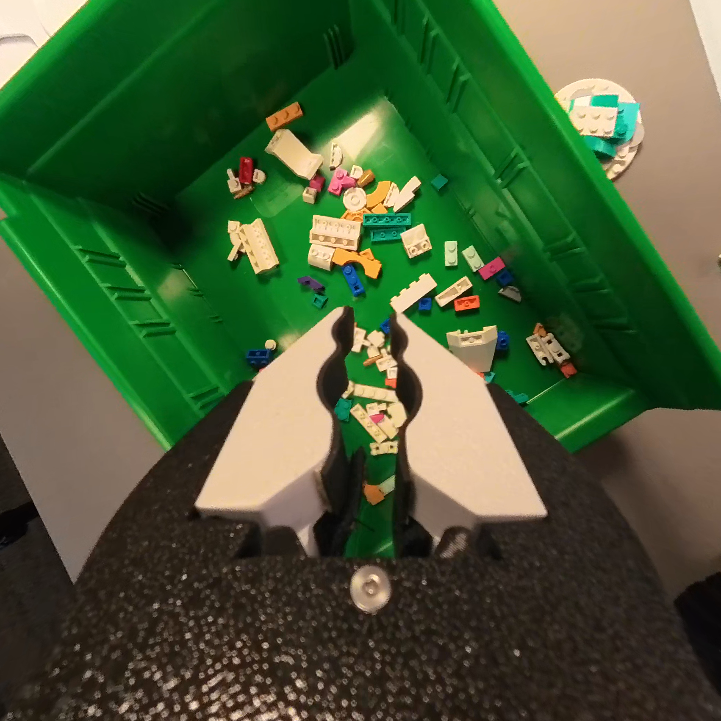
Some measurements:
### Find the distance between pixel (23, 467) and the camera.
Pixel (23, 467) sits about 0.281 meters away.

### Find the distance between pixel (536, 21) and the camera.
Pixel (536, 21) sits about 0.206 meters away.

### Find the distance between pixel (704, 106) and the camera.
Pixel (704, 106) sits about 0.204 meters away.

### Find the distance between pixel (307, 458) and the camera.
Pixel (307, 458) sits about 0.074 meters away.

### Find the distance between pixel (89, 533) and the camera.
Pixel (89, 533) sits about 0.285 meters away.

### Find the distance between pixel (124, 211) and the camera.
Pixel (124, 211) sits about 0.222 meters away.

